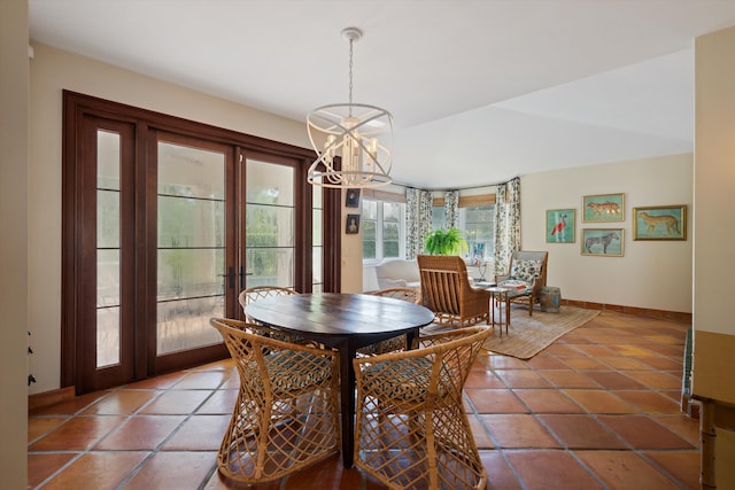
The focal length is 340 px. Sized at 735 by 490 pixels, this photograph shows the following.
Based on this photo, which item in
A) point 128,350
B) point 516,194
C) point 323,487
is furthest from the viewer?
point 516,194

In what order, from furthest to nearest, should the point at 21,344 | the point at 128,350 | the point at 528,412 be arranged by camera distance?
the point at 128,350
the point at 528,412
the point at 21,344

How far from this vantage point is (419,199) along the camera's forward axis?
7.88m

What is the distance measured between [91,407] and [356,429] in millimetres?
2003

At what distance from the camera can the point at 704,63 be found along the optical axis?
2.17 meters

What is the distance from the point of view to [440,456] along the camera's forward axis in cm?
182

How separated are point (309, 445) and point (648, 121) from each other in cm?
526

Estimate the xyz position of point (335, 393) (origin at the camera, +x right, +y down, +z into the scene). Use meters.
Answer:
(-0.17, 0.82, 1.85)

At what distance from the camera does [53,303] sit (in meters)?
2.40

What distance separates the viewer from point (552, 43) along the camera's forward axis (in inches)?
89.6

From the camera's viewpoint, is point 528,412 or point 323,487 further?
point 528,412

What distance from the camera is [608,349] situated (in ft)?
12.0

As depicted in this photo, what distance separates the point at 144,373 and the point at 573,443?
10.6 feet

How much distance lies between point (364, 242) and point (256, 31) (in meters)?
5.12

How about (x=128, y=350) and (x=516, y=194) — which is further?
(x=516, y=194)

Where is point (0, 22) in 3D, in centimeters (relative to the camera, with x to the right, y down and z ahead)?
(-86, -52, 79)

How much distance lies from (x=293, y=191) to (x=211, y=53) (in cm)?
165

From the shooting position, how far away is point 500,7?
1.92m

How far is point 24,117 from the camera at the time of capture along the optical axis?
34.3 inches

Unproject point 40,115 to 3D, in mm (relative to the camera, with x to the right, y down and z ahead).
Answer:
(-2268, -901, 2330)

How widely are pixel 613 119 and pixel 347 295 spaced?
4.24 metres

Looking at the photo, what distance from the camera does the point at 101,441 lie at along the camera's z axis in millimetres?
1967

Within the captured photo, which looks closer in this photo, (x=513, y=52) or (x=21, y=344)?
(x=21, y=344)
